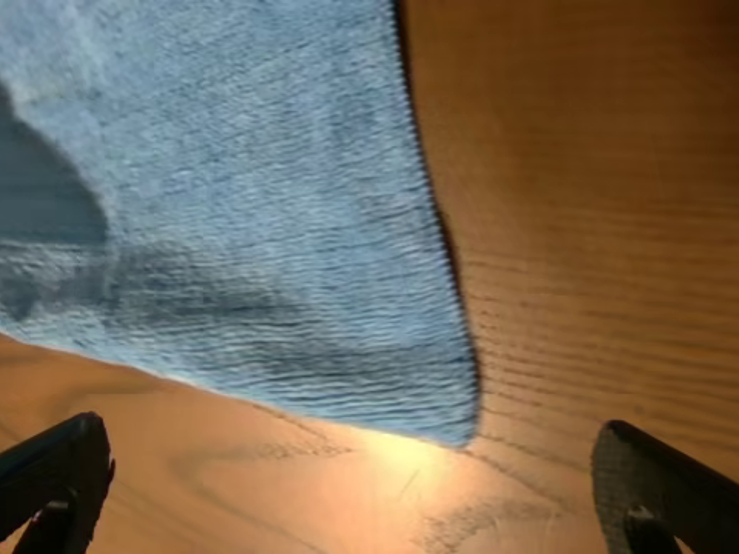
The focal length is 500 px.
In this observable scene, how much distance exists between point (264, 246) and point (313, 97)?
0.062m

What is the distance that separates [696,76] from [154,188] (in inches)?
7.97

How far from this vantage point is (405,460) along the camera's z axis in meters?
0.204

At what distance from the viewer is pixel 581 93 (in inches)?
5.93

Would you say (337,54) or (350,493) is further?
(350,493)

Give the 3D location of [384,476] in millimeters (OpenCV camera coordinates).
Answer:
(6, 84, 210)

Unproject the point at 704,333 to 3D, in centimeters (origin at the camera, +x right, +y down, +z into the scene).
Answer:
(10.0, 1.7, 15.3)

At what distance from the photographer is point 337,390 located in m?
0.207

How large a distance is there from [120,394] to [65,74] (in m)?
0.161

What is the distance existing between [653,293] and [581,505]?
3.18 inches

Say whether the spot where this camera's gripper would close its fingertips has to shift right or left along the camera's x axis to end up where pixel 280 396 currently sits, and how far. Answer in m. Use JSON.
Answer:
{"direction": "left", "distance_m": 0.034}

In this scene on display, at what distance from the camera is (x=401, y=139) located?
0.568 feet

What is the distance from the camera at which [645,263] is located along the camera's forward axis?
15.5cm

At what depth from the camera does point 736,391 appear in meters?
0.154

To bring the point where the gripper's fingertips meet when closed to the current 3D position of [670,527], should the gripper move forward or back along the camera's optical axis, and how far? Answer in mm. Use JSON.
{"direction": "back", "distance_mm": 19}

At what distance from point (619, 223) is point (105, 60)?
21.2 cm

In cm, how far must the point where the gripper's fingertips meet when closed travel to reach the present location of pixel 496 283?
9.8

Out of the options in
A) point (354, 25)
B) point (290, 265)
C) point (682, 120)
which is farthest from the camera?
point (290, 265)

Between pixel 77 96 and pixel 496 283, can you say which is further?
pixel 77 96

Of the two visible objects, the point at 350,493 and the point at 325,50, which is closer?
the point at 325,50

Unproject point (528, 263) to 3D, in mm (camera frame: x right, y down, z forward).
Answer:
(52, -4, 168)

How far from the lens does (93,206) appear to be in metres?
0.234

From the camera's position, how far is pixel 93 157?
0.228 meters

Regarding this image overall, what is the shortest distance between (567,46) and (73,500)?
0.545 ft

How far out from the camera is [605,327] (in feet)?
0.536

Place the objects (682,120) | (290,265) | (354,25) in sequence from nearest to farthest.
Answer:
(682,120) < (354,25) < (290,265)

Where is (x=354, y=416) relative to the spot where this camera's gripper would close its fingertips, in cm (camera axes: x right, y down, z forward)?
(-0.2, 2.3, 11.3)
